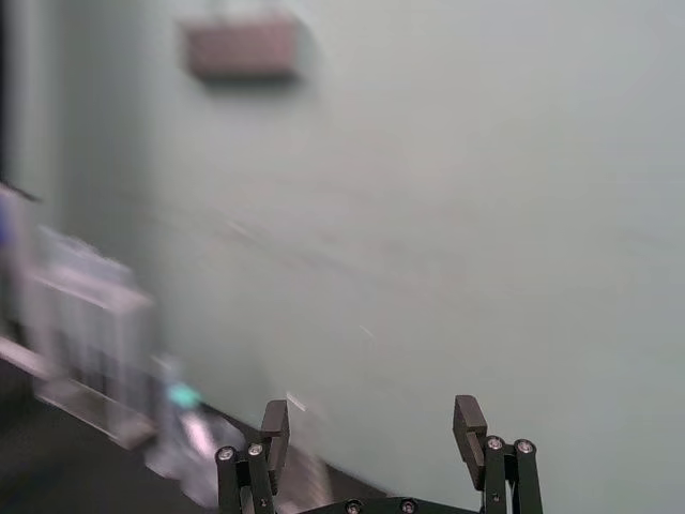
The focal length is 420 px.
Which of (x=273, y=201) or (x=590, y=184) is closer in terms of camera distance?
(x=590, y=184)

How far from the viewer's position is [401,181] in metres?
0.78

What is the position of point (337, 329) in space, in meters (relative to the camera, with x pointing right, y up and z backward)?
(-0.020, -0.148, -0.955)

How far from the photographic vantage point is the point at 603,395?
0.59 metres

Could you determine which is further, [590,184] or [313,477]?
[590,184]

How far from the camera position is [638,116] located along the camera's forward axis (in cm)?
52.8

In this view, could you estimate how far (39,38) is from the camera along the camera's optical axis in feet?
3.08

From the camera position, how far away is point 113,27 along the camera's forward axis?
98.3 centimetres

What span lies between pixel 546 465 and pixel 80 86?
4.085 ft

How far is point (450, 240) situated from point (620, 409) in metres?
0.35

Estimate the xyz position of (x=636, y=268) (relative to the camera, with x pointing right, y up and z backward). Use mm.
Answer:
(380, -6, -548)

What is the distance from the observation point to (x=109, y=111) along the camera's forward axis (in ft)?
3.32

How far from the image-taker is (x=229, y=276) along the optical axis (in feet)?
3.38

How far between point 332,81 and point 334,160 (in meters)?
0.16

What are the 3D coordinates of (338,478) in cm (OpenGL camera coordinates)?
(-0.9, -25.7, -50.2)

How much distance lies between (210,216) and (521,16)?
2.477 feet

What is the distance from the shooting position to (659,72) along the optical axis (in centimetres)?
50.7

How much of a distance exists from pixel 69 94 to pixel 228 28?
428mm

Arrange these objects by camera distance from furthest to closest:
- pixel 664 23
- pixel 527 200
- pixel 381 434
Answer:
1. pixel 381 434
2. pixel 527 200
3. pixel 664 23

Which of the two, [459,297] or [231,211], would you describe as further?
[231,211]

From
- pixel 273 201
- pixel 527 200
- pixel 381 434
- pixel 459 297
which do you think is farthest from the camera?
pixel 273 201

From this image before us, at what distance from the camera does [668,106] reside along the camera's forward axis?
505mm

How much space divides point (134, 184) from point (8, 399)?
579 millimetres
